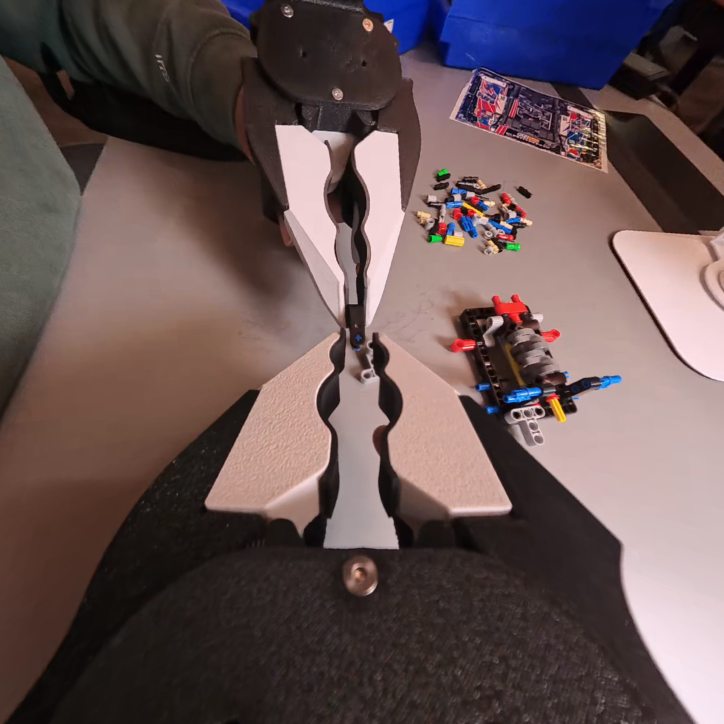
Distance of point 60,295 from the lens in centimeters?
About 20.3 cm.
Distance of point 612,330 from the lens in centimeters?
About 25.3 cm.
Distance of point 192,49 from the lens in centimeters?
About 20.8 cm.
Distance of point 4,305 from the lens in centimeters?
About 16.6 cm.
